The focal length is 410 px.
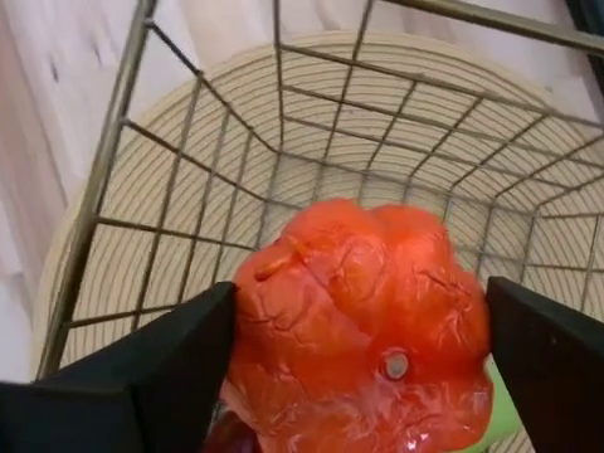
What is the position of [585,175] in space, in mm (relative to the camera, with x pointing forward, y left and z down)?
(248, -177, -32)

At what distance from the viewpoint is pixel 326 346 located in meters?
0.090

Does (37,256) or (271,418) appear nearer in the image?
(271,418)

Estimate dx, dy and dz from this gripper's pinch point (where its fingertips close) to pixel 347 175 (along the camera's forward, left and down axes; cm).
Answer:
(13.5, -1.4, -4.9)

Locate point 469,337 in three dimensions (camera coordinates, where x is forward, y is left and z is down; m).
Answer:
(0.093, -0.039, 0.026)

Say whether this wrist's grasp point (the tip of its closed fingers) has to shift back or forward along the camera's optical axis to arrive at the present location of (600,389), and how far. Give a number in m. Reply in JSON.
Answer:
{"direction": "back", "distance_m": 0.046}

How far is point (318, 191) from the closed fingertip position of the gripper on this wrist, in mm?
139

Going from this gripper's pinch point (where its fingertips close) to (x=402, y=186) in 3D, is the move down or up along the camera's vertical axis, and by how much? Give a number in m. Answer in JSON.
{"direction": "up", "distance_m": 0.043}

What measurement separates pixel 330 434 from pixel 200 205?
172mm

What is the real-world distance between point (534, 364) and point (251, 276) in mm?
63

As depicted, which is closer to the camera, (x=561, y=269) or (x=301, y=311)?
(x=301, y=311)

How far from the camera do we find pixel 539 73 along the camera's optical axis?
25.4 cm

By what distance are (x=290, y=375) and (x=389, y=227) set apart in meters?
0.043

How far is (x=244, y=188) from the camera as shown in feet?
0.791

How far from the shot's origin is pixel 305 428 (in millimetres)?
92

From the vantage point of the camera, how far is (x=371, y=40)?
0.253m

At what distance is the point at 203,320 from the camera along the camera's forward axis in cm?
8.2

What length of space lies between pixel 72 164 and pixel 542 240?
0.930ft

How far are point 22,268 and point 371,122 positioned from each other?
219mm

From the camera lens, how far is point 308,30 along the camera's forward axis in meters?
0.253

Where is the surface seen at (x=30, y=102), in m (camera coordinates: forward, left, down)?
(0.243, 0.159, -0.073)

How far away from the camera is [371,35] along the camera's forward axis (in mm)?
253

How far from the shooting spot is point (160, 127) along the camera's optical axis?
24.3 centimetres

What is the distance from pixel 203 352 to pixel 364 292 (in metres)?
0.036

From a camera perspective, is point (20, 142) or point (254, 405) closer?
point (254, 405)
